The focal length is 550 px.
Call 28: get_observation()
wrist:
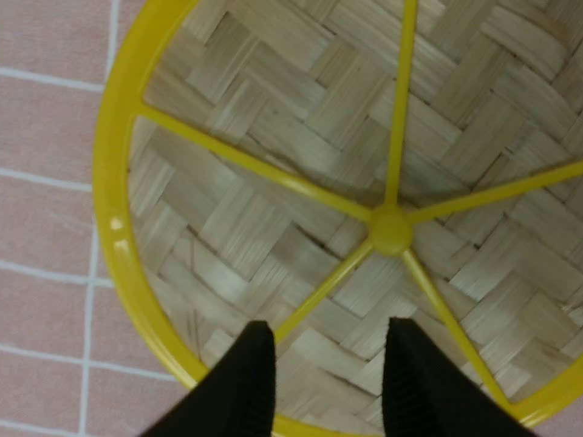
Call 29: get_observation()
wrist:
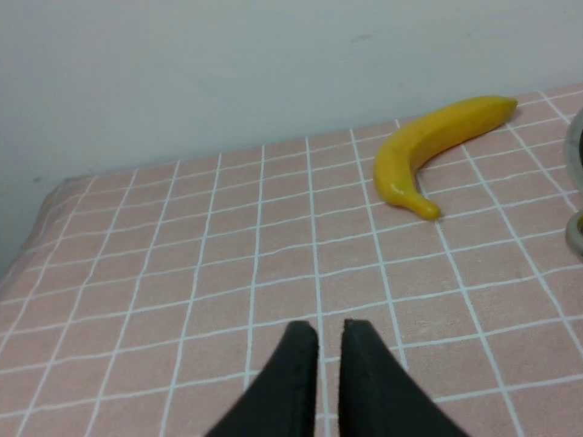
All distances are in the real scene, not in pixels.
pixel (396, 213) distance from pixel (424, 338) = 0.131 m.
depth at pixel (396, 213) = 0.432 m.
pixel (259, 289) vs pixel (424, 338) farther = Pixel (259, 289).
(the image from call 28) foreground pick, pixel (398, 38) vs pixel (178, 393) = Pixel (398, 38).
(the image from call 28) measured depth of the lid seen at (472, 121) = 0.192 m.
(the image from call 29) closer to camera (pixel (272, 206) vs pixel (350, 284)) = Pixel (350, 284).
